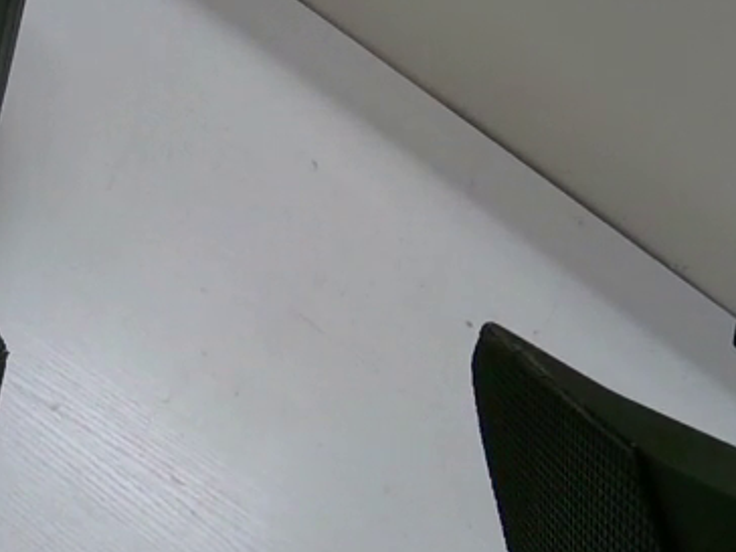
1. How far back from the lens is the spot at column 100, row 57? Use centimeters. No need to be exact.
69 cm
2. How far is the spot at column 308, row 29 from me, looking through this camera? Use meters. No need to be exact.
0.81 m
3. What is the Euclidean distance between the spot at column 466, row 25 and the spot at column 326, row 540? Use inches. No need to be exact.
19 in
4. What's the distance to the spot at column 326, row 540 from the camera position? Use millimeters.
604 mm
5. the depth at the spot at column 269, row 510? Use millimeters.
594 mm
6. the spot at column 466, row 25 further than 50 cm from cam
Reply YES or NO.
YES
